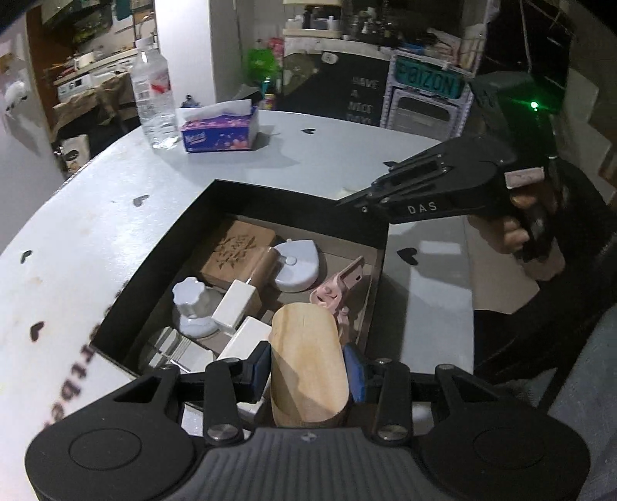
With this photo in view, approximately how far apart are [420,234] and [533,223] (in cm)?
16.6

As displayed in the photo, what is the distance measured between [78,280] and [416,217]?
1.201 feet

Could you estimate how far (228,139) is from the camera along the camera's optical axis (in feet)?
1.37

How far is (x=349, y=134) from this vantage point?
1.623ft

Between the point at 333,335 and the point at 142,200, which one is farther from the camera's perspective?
the point at 142,200

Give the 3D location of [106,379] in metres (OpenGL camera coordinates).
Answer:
(-0.183, -0.089, -0.204)

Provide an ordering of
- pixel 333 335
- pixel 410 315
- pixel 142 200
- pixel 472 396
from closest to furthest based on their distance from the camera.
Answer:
pixel 472 396, pixel 333 335, pixel 410 315, pixel 142 200

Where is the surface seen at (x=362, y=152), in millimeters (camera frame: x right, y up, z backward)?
(94, 222, -453)

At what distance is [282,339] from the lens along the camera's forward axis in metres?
0.14

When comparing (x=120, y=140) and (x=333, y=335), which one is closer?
(x=333, y=335)

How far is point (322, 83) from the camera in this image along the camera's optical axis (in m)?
1.33

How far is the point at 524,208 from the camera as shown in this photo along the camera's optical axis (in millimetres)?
156

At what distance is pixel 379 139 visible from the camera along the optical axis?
0.49m

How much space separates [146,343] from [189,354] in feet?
0.13

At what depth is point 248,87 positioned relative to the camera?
5.128 ft

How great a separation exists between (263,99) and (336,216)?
5.668 ft

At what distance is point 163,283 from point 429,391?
22.5 cm

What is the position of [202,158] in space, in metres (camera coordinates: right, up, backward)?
(-0.176, 0.206, -0.428)

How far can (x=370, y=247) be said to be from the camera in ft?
0.91

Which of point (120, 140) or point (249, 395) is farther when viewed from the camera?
point (120, 140)

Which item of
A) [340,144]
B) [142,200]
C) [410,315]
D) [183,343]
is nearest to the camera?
[183,343]

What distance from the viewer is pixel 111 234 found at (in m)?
0.32

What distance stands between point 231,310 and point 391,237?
20.6 centimetres
